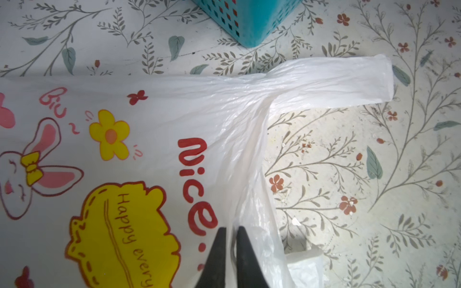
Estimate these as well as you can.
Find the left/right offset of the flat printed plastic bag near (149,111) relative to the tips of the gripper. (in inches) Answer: left: 3.2
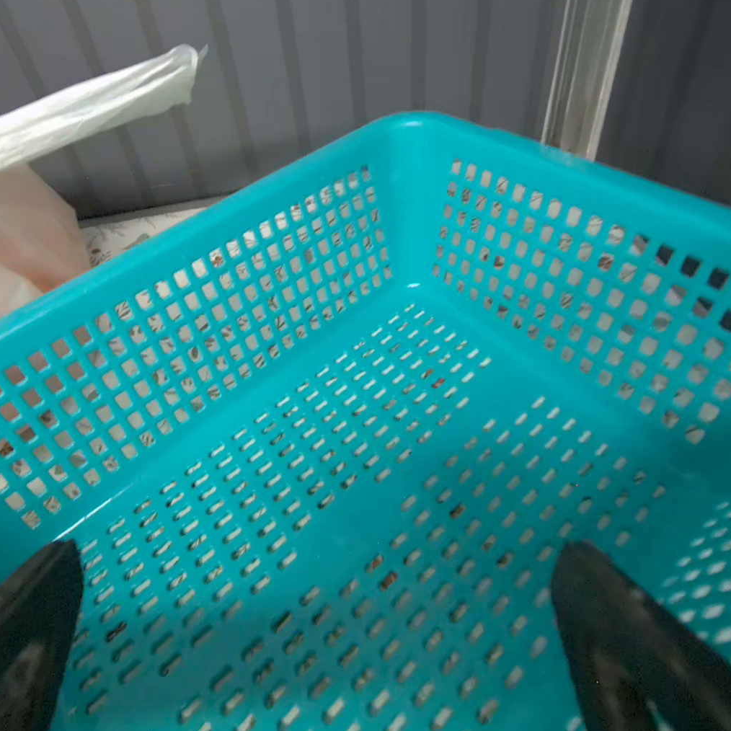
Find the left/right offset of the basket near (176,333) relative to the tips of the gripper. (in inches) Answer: left: 3.0
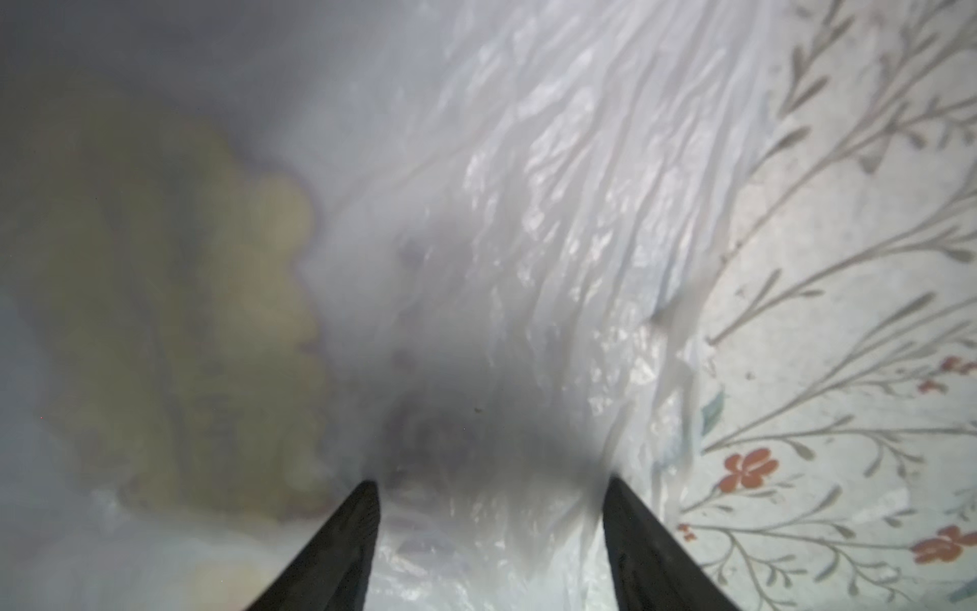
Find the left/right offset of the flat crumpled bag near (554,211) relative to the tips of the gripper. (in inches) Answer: right: 0.5
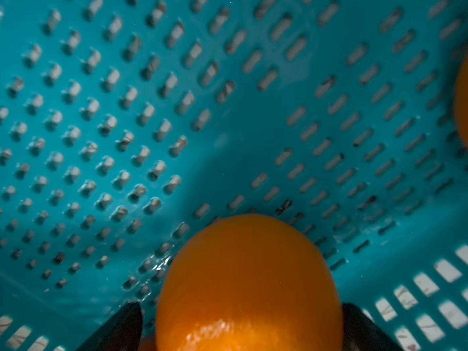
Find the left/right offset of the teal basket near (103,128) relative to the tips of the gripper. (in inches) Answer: left: 2.4
